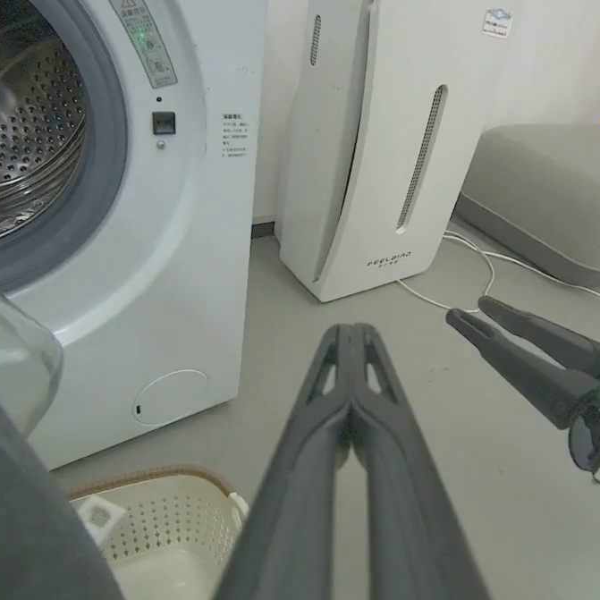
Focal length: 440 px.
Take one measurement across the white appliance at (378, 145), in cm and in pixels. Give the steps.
Physical size: about 40.2 cm
Edge pixels: (288, 130), (469, 161)
Apparent size = sqrt((469 - 288)^2 + (161 - 130)^2) = 184 px
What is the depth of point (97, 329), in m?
0.497
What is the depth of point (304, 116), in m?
0.866
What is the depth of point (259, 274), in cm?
107.3
